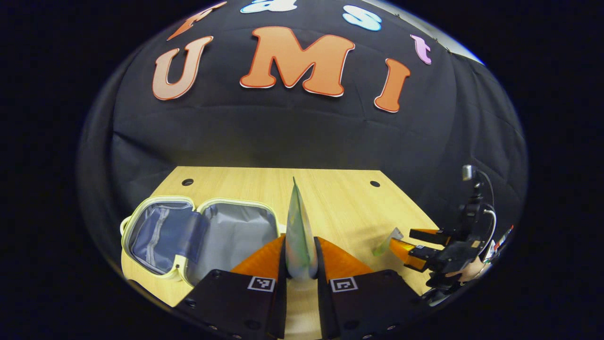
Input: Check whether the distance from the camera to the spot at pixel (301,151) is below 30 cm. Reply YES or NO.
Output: NO
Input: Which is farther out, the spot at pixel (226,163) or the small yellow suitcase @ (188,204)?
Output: The spot at pixel (226,163) is the farther one.
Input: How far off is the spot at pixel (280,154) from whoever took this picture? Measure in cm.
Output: About 65.9 cm.
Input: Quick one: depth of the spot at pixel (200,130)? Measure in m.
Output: About 0.495 m.
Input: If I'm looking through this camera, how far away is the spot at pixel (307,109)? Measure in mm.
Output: Looks like 523 mm.
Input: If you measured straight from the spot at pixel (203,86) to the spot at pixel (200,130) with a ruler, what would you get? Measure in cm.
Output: roughly 21.1 cm
